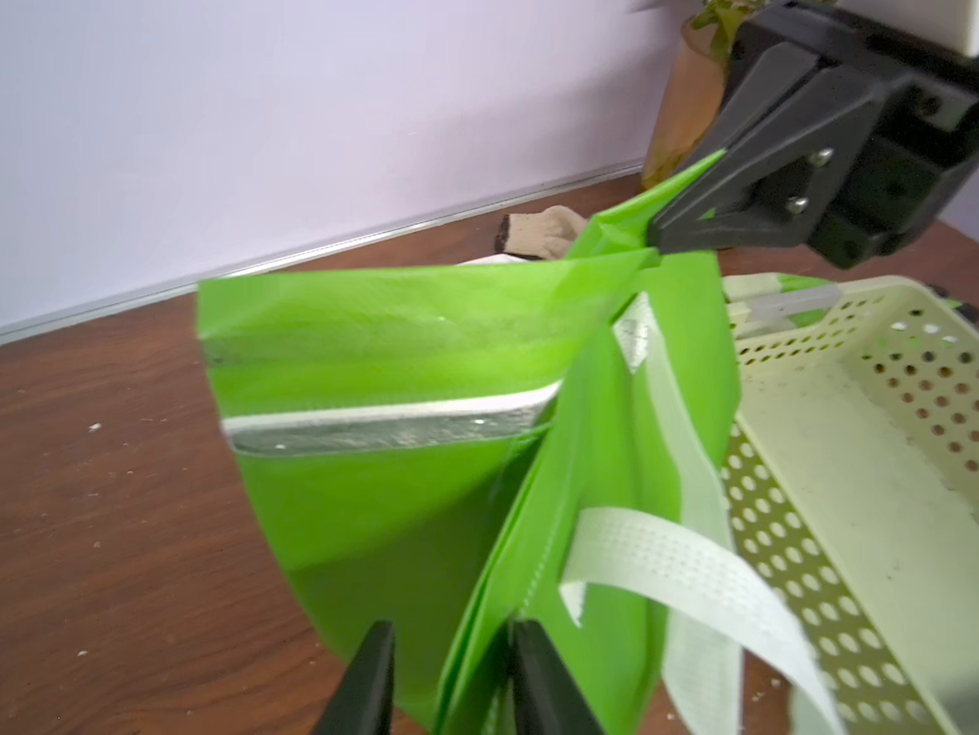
What side-to-side motion aligns the claw with the pale green perforated basket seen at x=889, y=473? -> Right 13.5 inches.
Forward distance along the gripper's pointing direction, fingertips to the pale green perforated basket? -> 8.0 inches.
